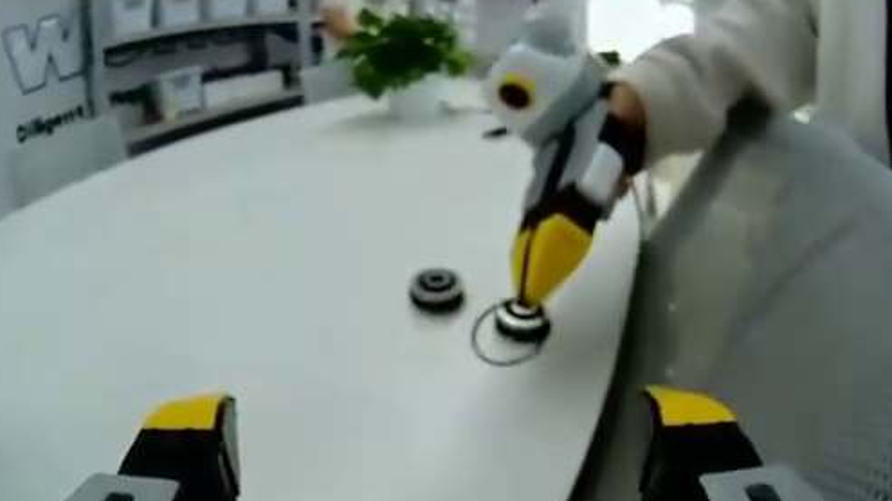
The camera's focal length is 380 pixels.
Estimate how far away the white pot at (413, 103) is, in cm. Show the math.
Actual span ≈ 13.9 cm
Opposite edges: (388, 105), (439, 96)
Span in pixels = √((439 - 388)² + (105 - 96)²) = 52 px
Distance = focal length · actual span / span in pixels = 380 · 13.9 / 52 = 101.6 cm
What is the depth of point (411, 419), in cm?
20.4
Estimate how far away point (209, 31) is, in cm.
192.3
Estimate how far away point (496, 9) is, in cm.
466.6
